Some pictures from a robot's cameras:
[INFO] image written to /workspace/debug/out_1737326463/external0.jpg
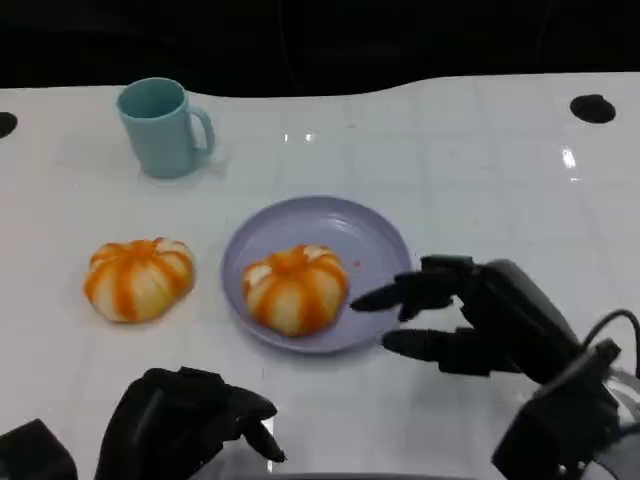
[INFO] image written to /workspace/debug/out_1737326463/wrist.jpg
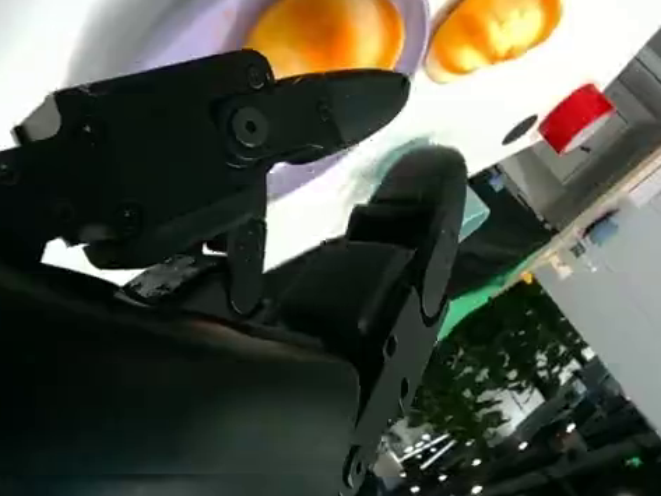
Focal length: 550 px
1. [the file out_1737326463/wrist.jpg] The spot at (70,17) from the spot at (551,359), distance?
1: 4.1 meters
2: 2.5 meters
1: 4.1 meters
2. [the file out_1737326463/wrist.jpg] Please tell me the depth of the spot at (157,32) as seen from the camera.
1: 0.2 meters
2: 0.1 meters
1: 0.2 meters
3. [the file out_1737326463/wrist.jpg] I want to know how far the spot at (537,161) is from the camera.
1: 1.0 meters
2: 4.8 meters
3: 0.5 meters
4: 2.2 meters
4: 2.2 meters
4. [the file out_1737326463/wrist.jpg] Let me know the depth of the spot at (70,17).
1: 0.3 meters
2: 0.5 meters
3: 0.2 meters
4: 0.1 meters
3: 0.2 meters
